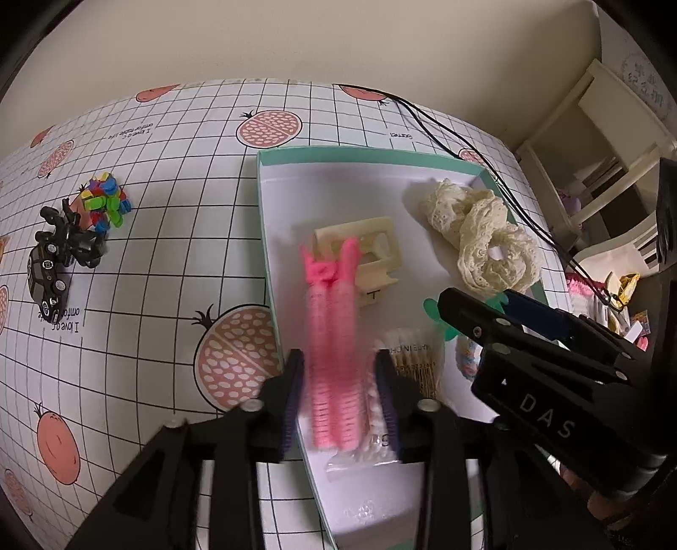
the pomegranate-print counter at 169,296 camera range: 146 millimeters.
